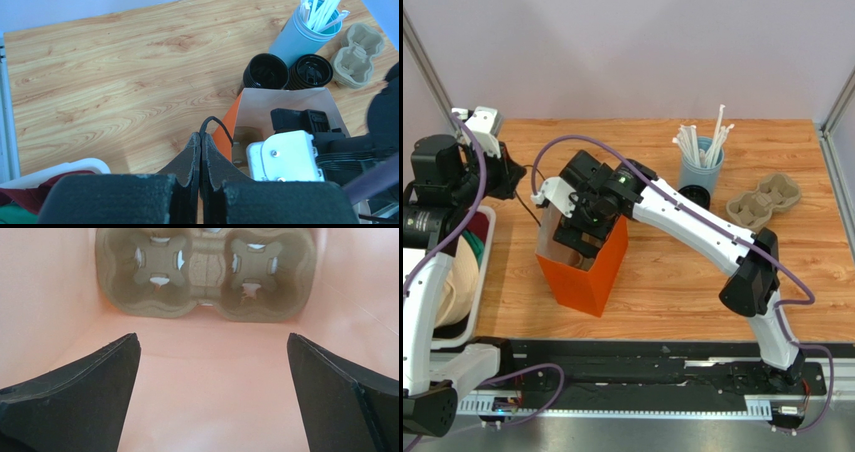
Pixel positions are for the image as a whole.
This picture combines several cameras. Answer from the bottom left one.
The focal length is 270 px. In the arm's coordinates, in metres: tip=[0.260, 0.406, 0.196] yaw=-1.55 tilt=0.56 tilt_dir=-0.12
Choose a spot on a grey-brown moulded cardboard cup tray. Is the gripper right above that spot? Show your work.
Grey-brown moulded cardboard cup tray: at (204, 271)
Going straight down, the gripper lands at: (204, 283)
Offset right in the image ~ 0.001 m
Offset up in the image ~ 0.012 m
Image right, in the arm's axes = (cos(yaw), sin(yaw)) = (cos(-1.55), sin(-1.55)) = (0.021, -1.000)
Image up, in the arm's axes = (-sin(yaw), cos(yaw)) = (1.000, 0.021)
Move = offset right * image right + offset up * image up = 0.001 * (0.021, -1.000) + 0.012 * (1.000, 0.021) = (0.012, -0.001) m
Goal = tip + move = (0.260, 0.406) + (0.012, -0.001) = (0.272, 0.405) m
Distance to move = sqrt(0.012**2 + (-0.001)**2) = 0.012 m
Lined up (within 0.02 m)? 0.012 < 0.02, so yes
